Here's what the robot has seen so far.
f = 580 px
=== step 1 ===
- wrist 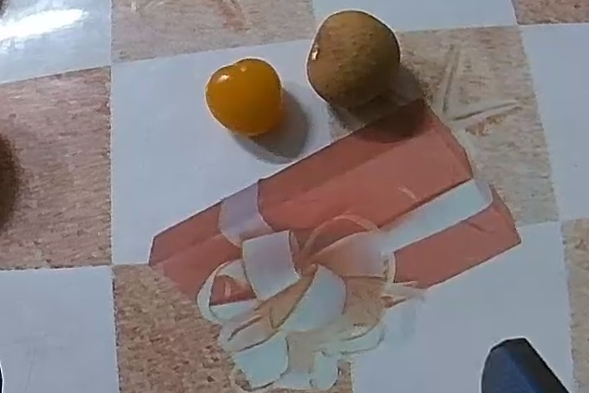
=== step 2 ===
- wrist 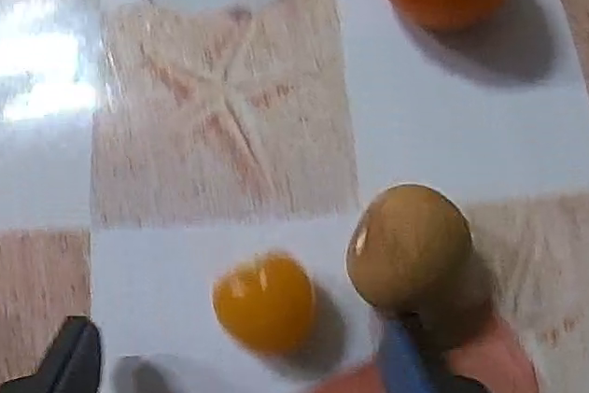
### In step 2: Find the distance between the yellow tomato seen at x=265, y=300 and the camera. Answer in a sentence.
From where the picture was taken, the yellow tomato seen at x=265, y=300 is about 11.5 cm away.

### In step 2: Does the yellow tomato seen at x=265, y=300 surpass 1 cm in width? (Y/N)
Y

